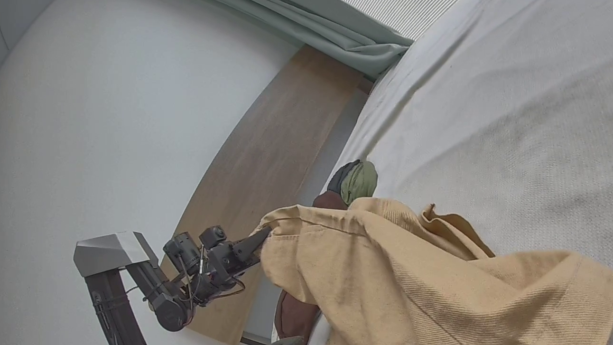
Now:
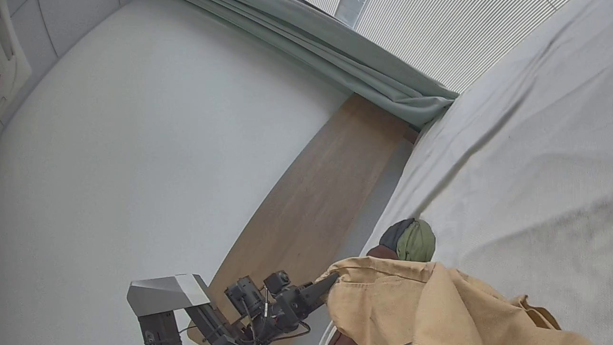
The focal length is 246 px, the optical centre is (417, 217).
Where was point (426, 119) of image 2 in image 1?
[381, 68]
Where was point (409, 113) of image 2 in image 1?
[362, 62]
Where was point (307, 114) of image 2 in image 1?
[256, 69]
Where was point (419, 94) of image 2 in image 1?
[373, 41]
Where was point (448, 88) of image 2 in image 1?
[404, 36]
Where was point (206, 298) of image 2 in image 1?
[145, 255]
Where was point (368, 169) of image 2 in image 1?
[321, 121]
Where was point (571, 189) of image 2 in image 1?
[501, 99]
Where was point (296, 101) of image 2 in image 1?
[245, 56]
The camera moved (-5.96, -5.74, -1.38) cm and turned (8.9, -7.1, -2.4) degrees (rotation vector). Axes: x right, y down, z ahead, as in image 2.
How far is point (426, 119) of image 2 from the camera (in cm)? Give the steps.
Match in image 1: (381, 68)
Lens distortion: too large to triangulate
Estimated depth ≈ 131.7 cm
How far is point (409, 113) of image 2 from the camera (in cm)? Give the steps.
Match in image 1: (362, 62)
Lens distortion: too large to triangulate
Estimated depth ≈ 128.5 cm
